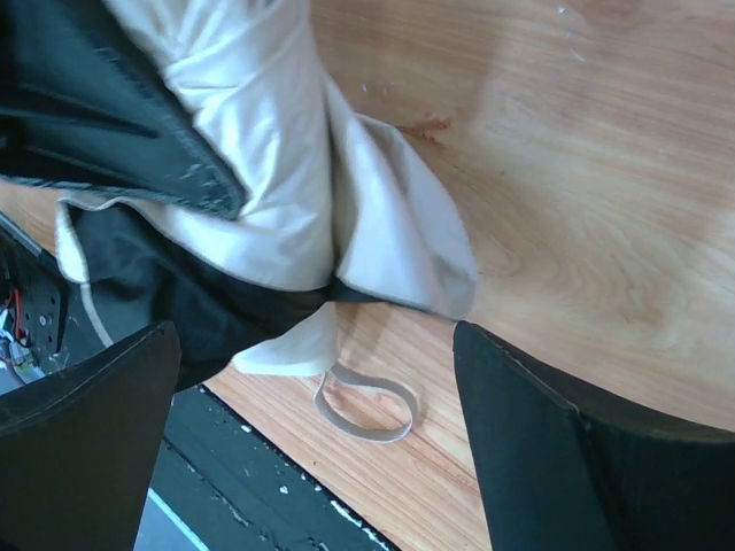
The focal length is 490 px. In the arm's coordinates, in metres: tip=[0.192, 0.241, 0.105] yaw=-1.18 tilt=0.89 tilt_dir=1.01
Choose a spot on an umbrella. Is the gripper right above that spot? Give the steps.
Umbrella: pixel (346, 234)
Spot straight below the gripper: (425, 278)
Offset right in the image ~ -0.002 m
Offset up in the image ~ 0.027 m
Image right, in the arm's axes = (cos(yaw), sin(yaw)) = (cos(-1.18), sin(-1.18)) = (0.381, -0.925)
Image up, in the arm's axes = (-sin(yaw), cos(yaw)) = (0.925, 0.381)
Move = offset right * image right + offset up * image up = -0.002 * (0.381, -0.925) + 0.027 * (0.925, 0.381) = (0.024, 0.012) m
New position = tip + move = (0.192, 0.241) + (0.024, 0.012) = (0.216, 0.253) m
Length of the move = sqrt(0.024**2 + 0.012**2) = 0.027 m
Lined up (within 0.02 m)? 0.027 >= 0.02, so no
